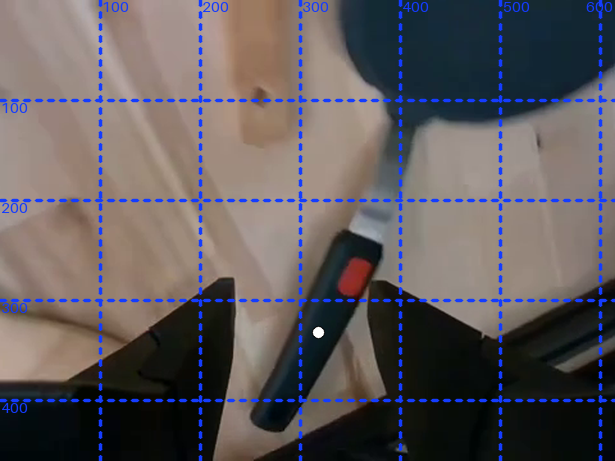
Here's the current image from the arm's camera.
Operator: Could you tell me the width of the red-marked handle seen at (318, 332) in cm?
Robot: 2.2 cm.
